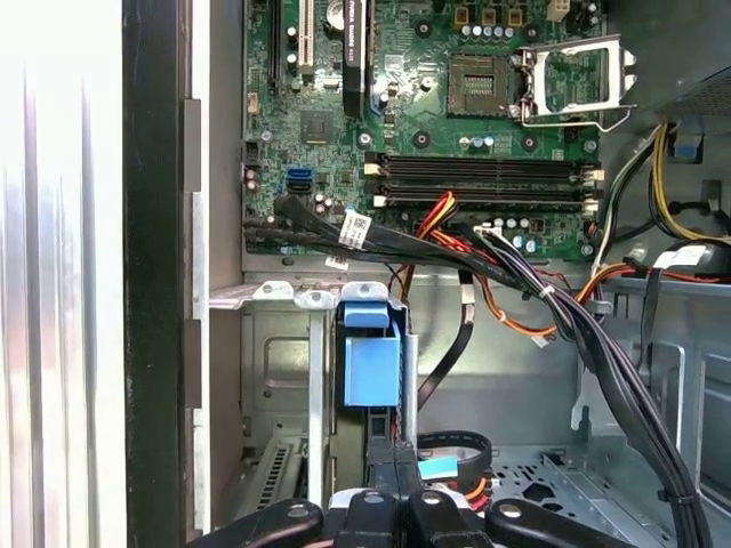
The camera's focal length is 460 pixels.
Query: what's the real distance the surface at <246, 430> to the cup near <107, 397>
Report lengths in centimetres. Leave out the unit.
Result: no cup in this image
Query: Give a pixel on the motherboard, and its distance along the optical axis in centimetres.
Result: <435, 114>, 30.8 centimeters
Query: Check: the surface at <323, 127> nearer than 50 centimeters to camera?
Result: yes
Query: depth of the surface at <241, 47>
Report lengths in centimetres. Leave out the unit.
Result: 30.0
